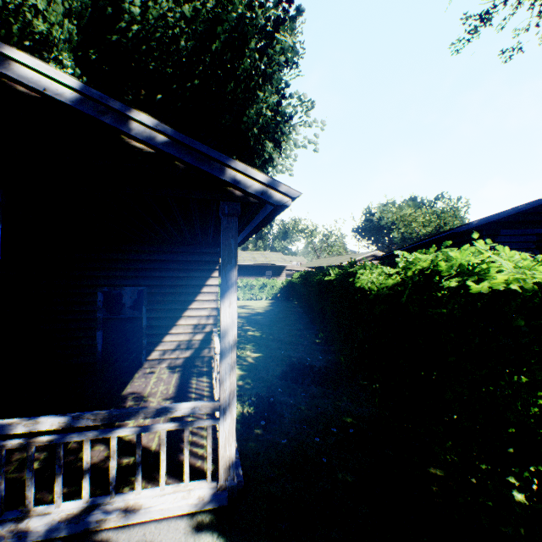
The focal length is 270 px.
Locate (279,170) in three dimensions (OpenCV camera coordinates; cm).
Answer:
(77, -864, 2333)

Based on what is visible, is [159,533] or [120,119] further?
[159,533]

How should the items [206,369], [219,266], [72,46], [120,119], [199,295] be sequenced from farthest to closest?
1. [219,266]
2. [72,46]
3. [199,295]
4. [206,369]
5. [120,119]

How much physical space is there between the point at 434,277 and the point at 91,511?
4691 mm

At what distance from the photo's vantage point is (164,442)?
10.3ft

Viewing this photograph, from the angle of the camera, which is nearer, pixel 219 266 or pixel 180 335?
pixel 180 335

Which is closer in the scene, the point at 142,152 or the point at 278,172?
the point at 142,152

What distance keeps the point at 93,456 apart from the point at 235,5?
13398 millimetres

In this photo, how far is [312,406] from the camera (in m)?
5.68

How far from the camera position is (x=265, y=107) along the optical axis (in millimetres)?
15289

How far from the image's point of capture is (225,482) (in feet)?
10.5

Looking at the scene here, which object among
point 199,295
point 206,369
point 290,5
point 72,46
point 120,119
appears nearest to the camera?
point 120,119

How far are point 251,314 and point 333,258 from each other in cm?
3557

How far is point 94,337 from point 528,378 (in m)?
8.99

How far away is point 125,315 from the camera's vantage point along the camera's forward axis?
54.5ft

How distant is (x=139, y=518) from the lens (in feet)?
9.47

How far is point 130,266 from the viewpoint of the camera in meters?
7.58

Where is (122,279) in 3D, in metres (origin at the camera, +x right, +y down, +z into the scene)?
(-4.13, 0.22, 7.52)

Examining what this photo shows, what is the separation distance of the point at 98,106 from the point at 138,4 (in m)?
12.8

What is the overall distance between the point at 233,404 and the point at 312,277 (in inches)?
361

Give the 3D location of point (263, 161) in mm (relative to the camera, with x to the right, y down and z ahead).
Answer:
(-448, -6823, 16859)

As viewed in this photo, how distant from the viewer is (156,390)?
6.10 meters

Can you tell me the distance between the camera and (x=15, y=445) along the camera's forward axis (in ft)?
9.13
